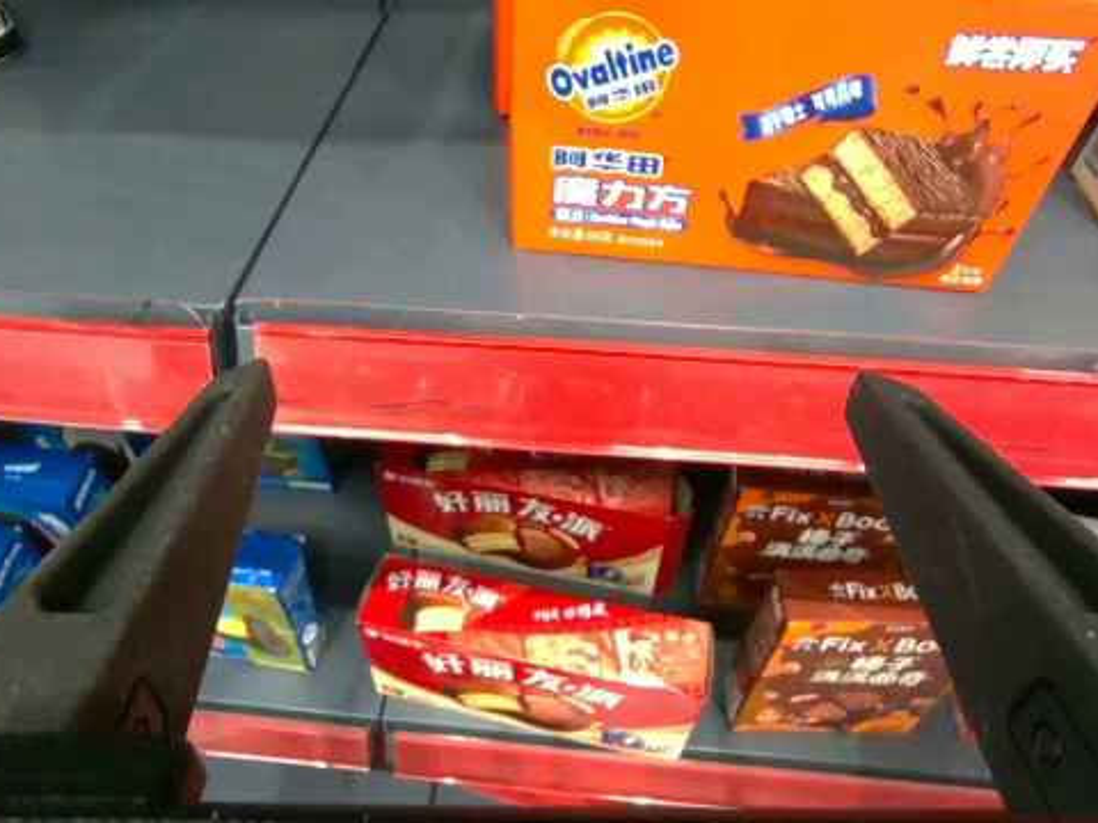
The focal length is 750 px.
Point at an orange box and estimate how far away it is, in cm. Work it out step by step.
Location: (815, 138)
Edge pixels: (508, 146), (1071, 146)
Size in the image = 1071 - 508 = 563 px
Actual size ≈ 16.9 cm
Depth = focal length × actual size / size in the image = 750 × 16.9 / 563 = 22.5 cm
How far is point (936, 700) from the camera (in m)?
0.49
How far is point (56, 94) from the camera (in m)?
0.38
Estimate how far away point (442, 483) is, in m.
0.59
